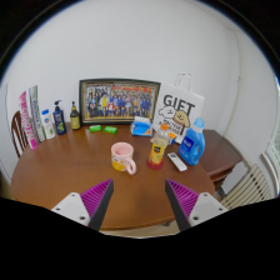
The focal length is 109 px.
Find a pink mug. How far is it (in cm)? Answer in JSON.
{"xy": [123, 158], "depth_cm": 51.0}
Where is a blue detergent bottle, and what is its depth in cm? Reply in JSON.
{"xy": [193, 141], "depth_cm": 61.9}
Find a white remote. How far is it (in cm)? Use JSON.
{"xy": [178, 161], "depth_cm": 65.3}
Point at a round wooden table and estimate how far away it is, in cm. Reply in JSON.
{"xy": [75, 169], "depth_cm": 51.5}
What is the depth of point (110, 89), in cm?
85.8
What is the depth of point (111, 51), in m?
0.705
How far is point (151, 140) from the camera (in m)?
0.832
